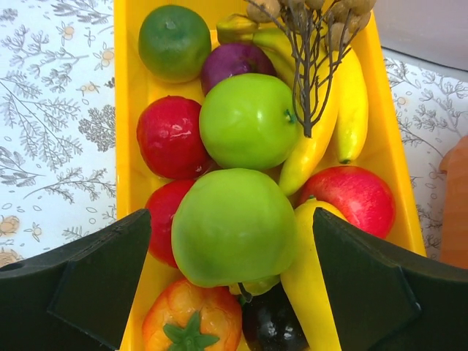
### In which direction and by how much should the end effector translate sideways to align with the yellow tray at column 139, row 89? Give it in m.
0.093 m left

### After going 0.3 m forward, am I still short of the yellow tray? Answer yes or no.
no

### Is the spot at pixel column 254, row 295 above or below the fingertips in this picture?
below

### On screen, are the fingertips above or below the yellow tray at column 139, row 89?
below

